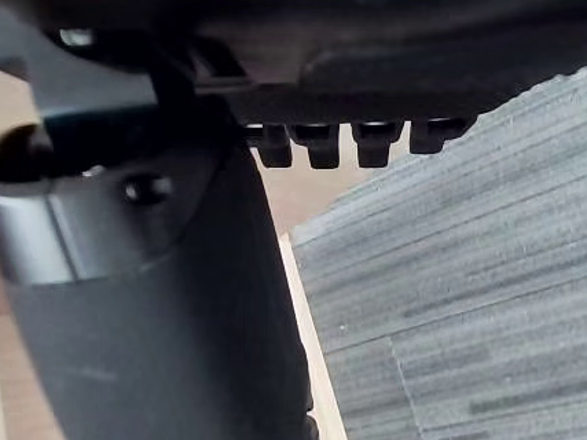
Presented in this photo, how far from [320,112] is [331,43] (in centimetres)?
3.0

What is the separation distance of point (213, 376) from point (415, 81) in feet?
0.17

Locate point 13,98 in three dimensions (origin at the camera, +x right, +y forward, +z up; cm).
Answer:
(-16.6, 26.1, 7.2)

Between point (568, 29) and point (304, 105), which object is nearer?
point (568, 29)

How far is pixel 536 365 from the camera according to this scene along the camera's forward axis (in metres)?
0.52

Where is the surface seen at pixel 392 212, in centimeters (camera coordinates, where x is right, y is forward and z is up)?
(15.5, 63.9, 1.1)

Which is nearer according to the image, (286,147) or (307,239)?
(286,147)

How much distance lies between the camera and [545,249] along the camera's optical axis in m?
0.53

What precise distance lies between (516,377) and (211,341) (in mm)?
591

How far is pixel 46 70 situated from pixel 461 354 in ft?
2.01

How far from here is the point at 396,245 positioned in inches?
24.77

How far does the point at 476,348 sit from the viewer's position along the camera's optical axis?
55.7cm

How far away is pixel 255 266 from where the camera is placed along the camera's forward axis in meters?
0.07

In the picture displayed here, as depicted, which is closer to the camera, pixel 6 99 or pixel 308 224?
pixel 6 99

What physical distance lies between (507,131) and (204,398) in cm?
61.1

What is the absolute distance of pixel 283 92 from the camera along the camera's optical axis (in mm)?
70

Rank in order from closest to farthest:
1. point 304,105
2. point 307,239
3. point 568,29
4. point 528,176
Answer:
1. point 568,29
2. point 304,105
3. point 528,176
4. point 307,239

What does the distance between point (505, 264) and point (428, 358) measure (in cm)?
17.3

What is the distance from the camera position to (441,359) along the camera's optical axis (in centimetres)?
57.9

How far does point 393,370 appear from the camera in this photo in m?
0.61

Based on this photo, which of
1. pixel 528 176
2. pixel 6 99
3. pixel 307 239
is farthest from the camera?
pixel 307 239

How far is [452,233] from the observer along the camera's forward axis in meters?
0.59

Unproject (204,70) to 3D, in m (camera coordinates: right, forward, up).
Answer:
(-0.013, 0.061, 0.021)
